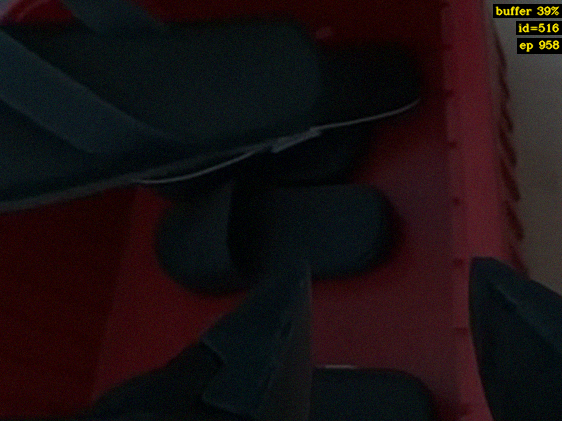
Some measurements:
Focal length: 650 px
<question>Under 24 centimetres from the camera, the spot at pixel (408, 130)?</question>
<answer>no</answer>
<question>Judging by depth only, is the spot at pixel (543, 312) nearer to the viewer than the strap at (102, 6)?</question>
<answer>yes</answer>
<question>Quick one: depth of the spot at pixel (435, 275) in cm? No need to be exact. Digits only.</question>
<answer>49</answer>
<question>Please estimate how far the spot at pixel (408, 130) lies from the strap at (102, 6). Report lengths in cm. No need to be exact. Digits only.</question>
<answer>29</answer>
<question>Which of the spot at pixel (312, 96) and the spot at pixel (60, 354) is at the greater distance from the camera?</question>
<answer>spot at pixel (60, 354)</answer>
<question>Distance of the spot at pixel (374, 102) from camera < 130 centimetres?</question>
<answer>yes</answer>
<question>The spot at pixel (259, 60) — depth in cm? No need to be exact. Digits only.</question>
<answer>39</answer>
